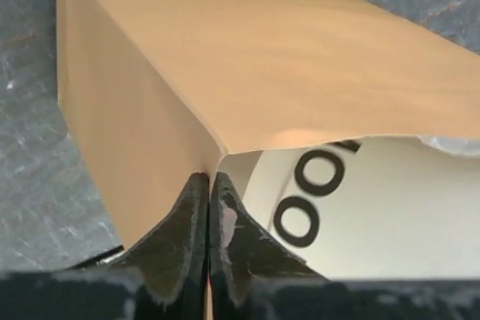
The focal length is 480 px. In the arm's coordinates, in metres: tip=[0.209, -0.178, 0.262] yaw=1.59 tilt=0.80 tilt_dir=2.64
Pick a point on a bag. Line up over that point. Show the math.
Bag: pixel (292, 52)
Going straight down, the gripper lands at: (150, 142)
Gap right in the picture ≈ 0.069 m
Gap up in the picture ≈ 0.034 m
Picture right, in the arm's axes = (cos(yaw), sin(yaw)) = (cos(1.59), sin(1.59)) = (-0.019, 1.000)
Picture up, in the arm's axes = (-sin(yaw), cos(yaw)) = (-1.000, -0.019)
Move = gap right × picture right + gap up × picture up = 0.069 × (-0.019, 1.000) + 0.034 × (-1.000, -0.019) = (-0.035, 0.068) m
New position = tip + move = (0.209, -0.178) + (-0.035, 0.068) = (0.174, -0.110) m
Length of the move = √((-0.035)² + 0.068²) = 0.076 m
Already lined up (within 0.02 m)? 0.076 ≥ 0.02, so no
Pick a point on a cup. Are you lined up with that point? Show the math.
Cup: pixel (403, 209)
Going straight down, the gripper lands at: (150, 142)
Gap right in the picture ≈ 0.069 m
Gap up in the picture ≈ -0.016 m
Picture right, in the arm's axes = (cos(yaw), sin(yaw)) = (cos(1.59), sin(1.59)) = (-0.019, 1.000)
Picture up, in the arm's axes = (-sin(yaw), cos(yaw)) = (-1.000, -0.019)
Move = gap right × picture right + gap up × picture up = 0.069 × (-0.019, 1.000) + (-0.016) × (-1.000, -0.019) = (0.015, 0.069) m
New position = tip + move = (0.209, -0.178) + (0.015, 0.069) = (0.224, -0.109) m
Length of the move = √(0.015² + 0.069²) = 0.071 m
Lined up (within 0.02 m)? 0.071 ≥ 0.02, so no
